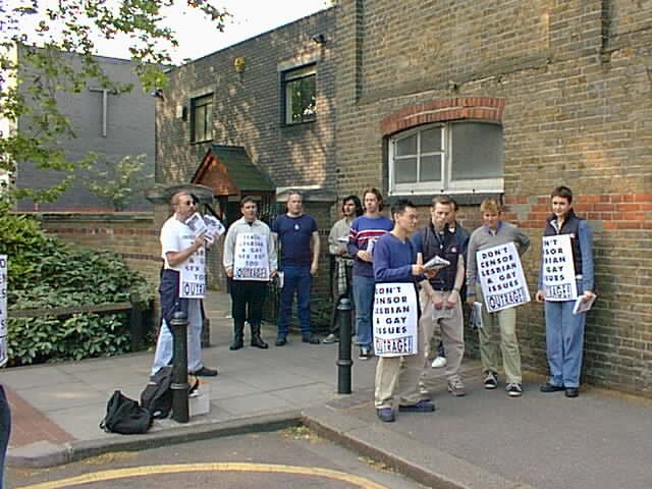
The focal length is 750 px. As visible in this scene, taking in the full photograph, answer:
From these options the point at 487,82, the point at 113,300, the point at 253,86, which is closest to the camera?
the point at 487,82

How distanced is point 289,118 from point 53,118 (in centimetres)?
482

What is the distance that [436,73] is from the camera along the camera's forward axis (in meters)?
9.64

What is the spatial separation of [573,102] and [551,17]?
3.34 ft

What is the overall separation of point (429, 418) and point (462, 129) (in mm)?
4188

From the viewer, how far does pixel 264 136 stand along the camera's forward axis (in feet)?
53.5

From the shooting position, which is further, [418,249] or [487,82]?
[487,82]

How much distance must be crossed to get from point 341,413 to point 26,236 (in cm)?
686

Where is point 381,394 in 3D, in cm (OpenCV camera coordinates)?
(48, 130, 648)

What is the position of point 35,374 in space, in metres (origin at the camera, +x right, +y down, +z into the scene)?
(-3.24, 1.45, 8.34)

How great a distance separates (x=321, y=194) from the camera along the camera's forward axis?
36.9 feet

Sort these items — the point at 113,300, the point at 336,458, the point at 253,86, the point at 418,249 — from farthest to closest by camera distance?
the point at 253,86 > the point at 113,300 > the point at 418,249 > the point at 336,458

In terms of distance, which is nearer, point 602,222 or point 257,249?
point 602,222

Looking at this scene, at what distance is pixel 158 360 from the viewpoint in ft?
24.7

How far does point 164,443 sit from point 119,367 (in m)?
2.95

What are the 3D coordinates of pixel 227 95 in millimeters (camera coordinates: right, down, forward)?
(-2312, -3510, 17609)

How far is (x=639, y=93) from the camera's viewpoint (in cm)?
717

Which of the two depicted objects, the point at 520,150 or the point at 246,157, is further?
the point at 246,157

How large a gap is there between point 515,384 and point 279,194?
5.05m

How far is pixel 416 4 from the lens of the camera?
1002 centimetres

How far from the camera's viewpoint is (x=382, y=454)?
5660 mm

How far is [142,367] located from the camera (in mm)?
8758

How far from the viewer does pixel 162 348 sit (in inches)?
296
